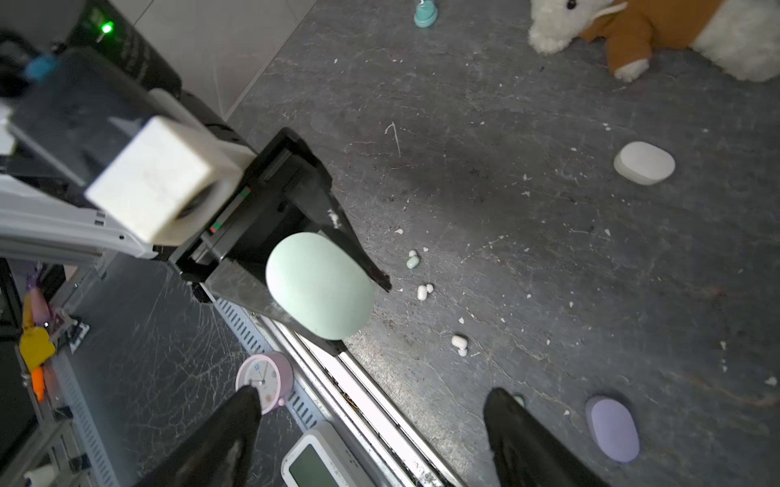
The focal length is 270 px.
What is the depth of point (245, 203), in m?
0.151
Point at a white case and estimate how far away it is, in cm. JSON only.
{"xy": [644, 163], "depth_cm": 35.5}
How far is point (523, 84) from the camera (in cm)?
44.8
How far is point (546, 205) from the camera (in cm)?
40.0
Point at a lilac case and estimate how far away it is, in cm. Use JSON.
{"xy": [614, 429], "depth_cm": 30.9}
